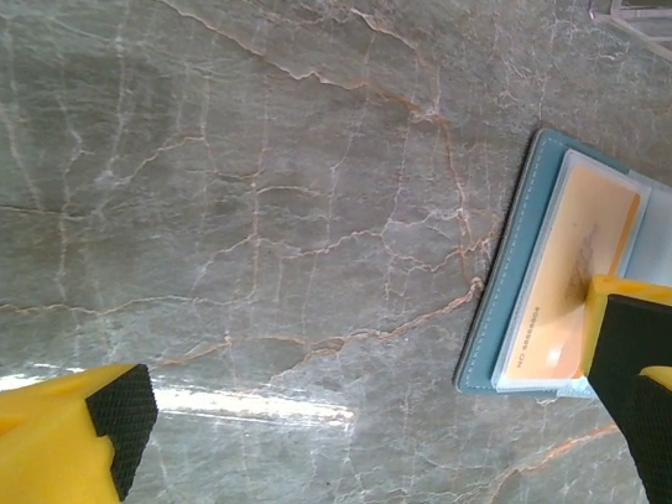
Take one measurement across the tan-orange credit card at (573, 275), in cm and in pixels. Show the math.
Real size ≈ 9.1 cm
Edge pixels: (537, 385), (609, 169)
Apparent size = √((609 − 537)² + (385 − 169)²) = 228 px
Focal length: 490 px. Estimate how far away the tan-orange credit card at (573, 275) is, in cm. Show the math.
Depth = focal length × real size ÷ apparent size = 490 × 9.1 ÷ 228 = 19.6 cm
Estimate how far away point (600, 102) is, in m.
0.196
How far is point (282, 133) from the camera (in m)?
0.136
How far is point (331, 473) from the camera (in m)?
0.165
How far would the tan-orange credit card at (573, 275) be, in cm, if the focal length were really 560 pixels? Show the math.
Depth = focal length × real size ÷ apparent size = 560 × 9.1 ÷ 228 = 22.4 cm
